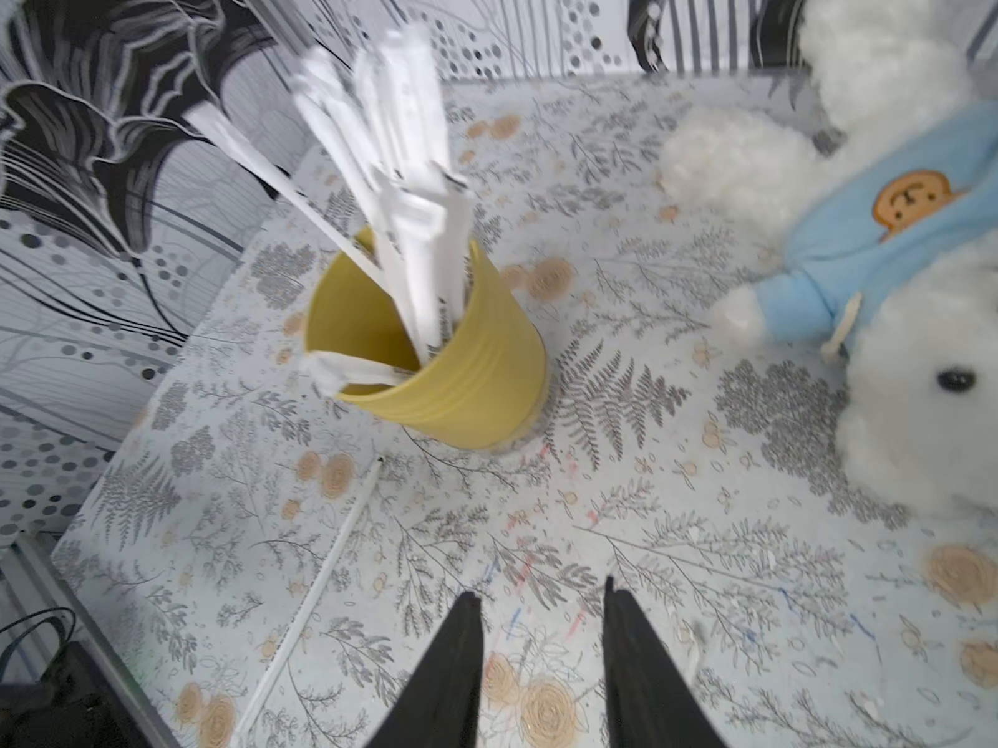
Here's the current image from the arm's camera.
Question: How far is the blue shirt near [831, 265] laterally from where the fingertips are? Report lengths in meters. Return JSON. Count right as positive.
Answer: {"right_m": 0.166}

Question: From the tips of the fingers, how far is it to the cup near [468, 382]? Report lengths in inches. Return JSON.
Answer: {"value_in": 5.9}

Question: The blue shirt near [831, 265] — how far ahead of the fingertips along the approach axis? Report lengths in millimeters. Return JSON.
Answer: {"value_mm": 184}

